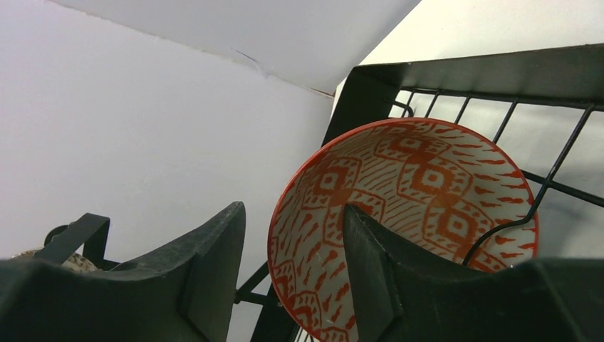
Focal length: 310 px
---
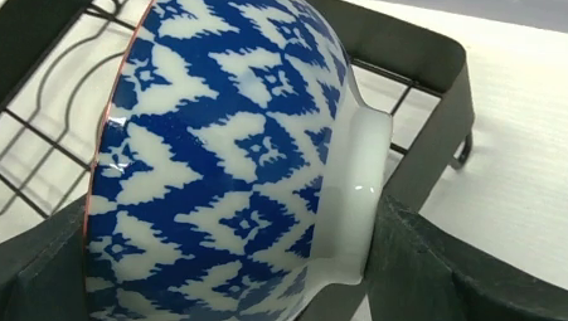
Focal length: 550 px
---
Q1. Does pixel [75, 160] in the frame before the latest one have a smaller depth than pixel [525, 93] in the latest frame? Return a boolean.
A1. false

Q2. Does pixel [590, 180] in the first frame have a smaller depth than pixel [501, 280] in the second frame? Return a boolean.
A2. false

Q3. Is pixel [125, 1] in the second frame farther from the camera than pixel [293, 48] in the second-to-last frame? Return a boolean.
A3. false

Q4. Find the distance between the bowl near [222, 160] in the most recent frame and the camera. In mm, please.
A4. 109

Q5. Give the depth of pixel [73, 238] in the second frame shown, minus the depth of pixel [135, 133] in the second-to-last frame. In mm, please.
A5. -388

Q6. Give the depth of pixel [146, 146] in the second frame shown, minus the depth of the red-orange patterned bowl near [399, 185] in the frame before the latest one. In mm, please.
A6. -45

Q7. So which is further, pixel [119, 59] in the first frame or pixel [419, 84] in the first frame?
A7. pixel [119, 59] in the first frame

